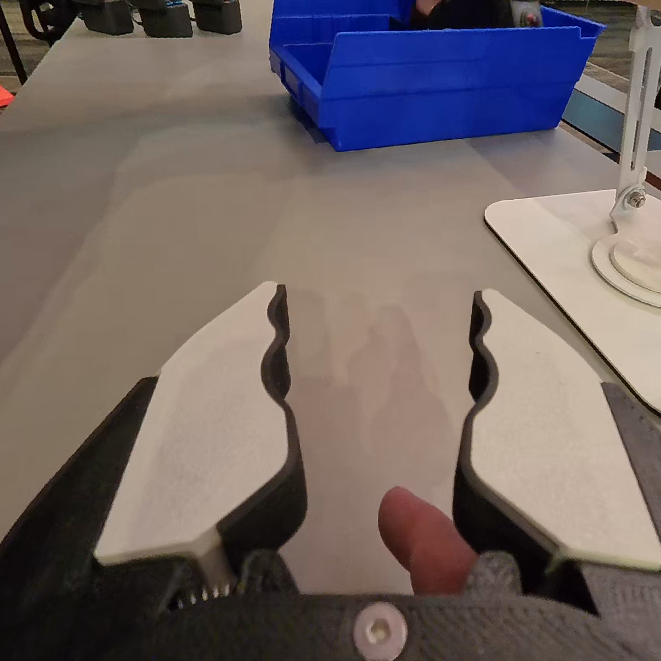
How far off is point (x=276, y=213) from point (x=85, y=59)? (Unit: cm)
50.5
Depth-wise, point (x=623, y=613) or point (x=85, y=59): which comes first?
point (x=623, y=613)
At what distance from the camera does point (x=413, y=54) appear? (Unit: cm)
37.8
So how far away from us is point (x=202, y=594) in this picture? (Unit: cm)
6.9
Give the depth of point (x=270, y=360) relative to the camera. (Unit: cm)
9.9
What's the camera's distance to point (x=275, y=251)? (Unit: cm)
31.7
